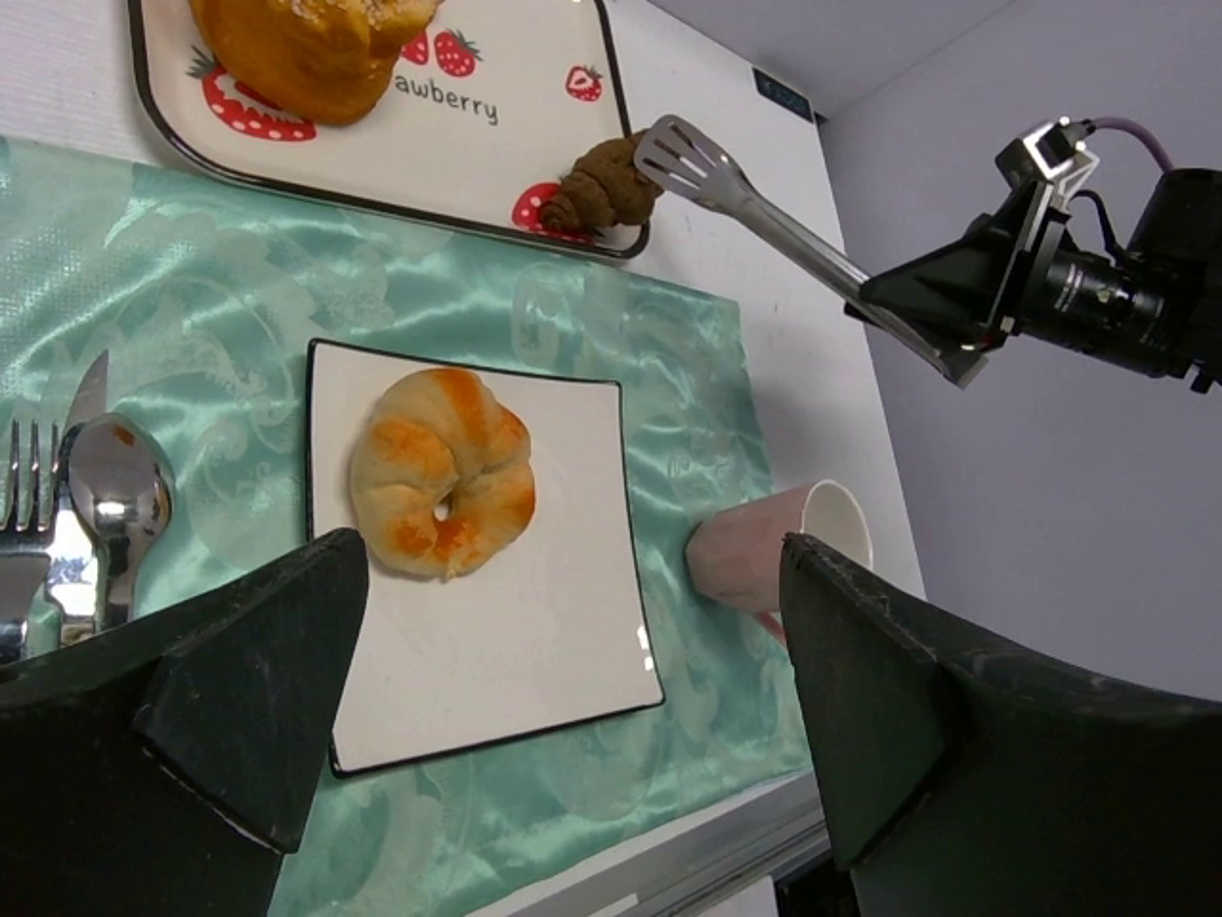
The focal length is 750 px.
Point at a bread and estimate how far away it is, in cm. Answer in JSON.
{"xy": [440, 444], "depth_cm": 37.6}
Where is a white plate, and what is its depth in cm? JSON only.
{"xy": [455, 153], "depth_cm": 49.4}
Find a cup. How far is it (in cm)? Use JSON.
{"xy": [732, 553], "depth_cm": 51.1}
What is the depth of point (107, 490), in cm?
31.9
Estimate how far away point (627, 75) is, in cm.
64.7
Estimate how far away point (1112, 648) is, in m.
0.71
